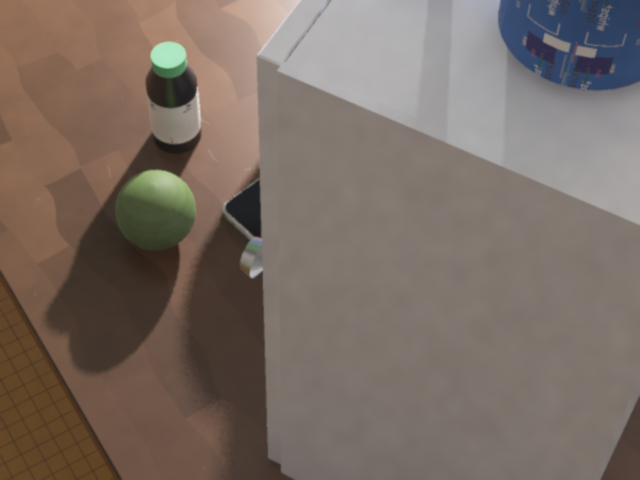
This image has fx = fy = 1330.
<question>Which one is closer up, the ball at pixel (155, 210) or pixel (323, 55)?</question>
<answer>pixel (323, 55)</answer>
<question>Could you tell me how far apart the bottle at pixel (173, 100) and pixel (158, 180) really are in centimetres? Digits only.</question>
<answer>8.4</answer>
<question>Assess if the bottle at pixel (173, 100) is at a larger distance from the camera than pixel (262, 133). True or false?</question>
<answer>true</answer>
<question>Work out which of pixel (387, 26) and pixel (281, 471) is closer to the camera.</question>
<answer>pixel (387, 26)</answer>
